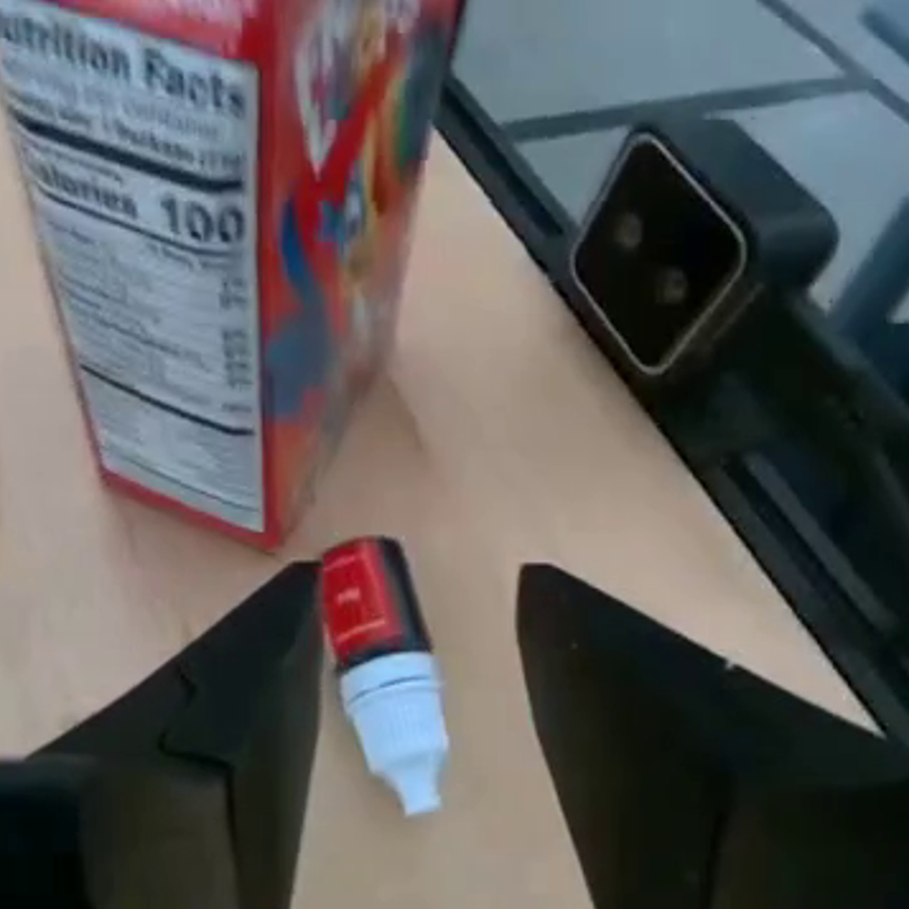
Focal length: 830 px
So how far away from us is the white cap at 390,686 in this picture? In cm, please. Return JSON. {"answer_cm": 14.3}
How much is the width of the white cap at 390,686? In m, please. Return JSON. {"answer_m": 0.015}
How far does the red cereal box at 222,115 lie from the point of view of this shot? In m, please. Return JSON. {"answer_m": 0.089}
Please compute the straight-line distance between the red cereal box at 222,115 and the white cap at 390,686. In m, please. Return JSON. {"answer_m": 0.096}
